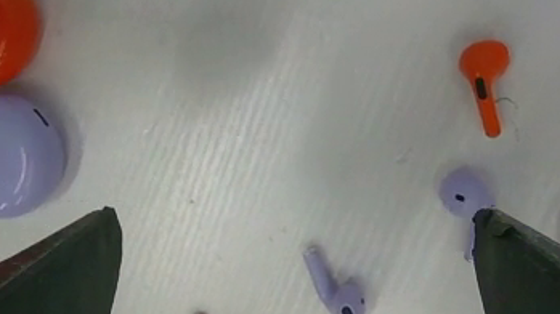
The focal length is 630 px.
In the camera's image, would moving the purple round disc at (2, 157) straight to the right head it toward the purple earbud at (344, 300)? yes
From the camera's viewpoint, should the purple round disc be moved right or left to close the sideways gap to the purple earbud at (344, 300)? right
